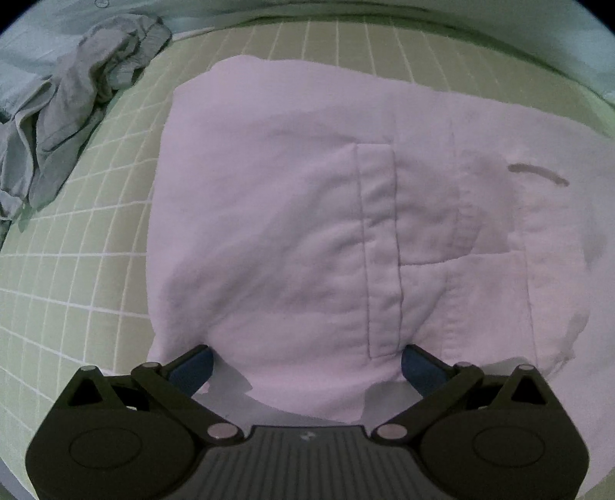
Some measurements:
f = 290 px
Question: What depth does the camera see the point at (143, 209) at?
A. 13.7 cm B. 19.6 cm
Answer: B

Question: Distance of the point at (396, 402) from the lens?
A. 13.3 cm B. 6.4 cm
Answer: A

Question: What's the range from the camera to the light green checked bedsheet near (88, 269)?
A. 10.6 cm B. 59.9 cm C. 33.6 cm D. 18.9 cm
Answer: D

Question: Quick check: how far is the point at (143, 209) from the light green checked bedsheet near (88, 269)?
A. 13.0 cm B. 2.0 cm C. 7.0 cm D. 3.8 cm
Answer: C

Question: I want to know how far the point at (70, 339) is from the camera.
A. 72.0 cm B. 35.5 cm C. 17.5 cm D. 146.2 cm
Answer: C

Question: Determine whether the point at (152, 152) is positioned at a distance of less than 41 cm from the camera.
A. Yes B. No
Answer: A

